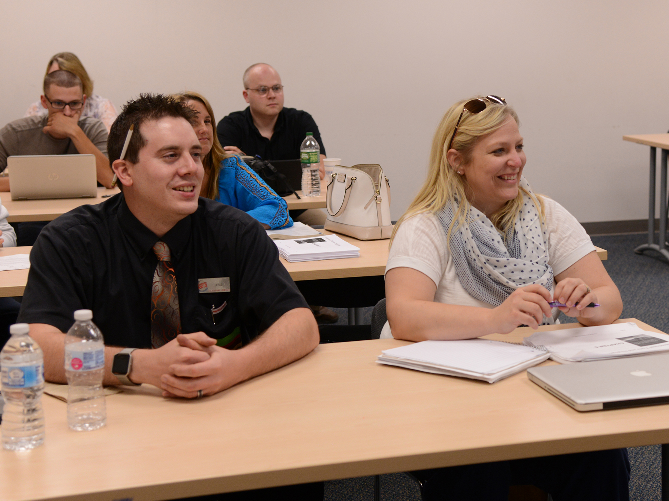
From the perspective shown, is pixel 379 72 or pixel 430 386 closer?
pixel 430 386

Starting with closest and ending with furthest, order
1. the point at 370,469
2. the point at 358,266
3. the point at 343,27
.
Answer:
1. the point at 370,469
2. the point at 358,266
3. the point at 343,27

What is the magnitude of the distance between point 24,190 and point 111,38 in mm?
2172

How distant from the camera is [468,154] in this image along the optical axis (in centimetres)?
180

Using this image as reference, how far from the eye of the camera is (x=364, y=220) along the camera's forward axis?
2602 mm

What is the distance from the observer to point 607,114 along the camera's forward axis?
5.75m

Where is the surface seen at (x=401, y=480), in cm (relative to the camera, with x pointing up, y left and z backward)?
(-77, -22, -222)

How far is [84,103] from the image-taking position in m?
3.88

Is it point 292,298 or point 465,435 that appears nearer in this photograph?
point 465,435

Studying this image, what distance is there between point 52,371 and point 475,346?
89 cm

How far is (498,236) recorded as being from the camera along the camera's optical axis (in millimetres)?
1765

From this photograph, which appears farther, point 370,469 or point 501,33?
point 501,33

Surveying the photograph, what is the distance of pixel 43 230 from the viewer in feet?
4.83

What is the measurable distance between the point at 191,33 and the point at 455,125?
3835 mm

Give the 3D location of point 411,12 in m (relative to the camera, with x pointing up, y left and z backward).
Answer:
(1.93, -0.62, -5.34)

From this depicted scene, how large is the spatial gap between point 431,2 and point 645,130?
2.22 m

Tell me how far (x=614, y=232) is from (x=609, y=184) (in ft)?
1.45

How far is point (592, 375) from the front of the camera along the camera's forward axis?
50.0 inches

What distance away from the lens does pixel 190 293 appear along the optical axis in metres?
1.56

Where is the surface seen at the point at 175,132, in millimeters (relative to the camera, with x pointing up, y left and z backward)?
(280, 377, -1561)

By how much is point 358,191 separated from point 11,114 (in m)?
3.61

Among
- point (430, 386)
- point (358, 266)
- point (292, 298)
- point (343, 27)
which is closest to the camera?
point (430, 386)

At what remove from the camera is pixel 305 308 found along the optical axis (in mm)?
1533
